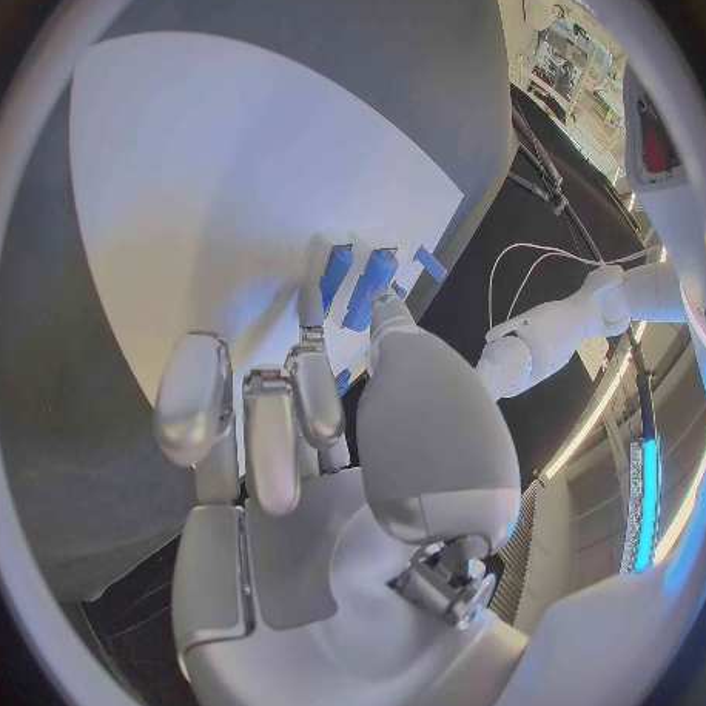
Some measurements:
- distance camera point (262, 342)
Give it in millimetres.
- ~134 mm.
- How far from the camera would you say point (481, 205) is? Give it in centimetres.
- ~41.2 cm.
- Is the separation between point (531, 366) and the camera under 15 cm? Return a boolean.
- False
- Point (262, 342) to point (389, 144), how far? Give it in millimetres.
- ~132 mm.
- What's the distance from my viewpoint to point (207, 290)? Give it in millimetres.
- ~79 mm.
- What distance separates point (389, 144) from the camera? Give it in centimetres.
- ~10.1 cm.
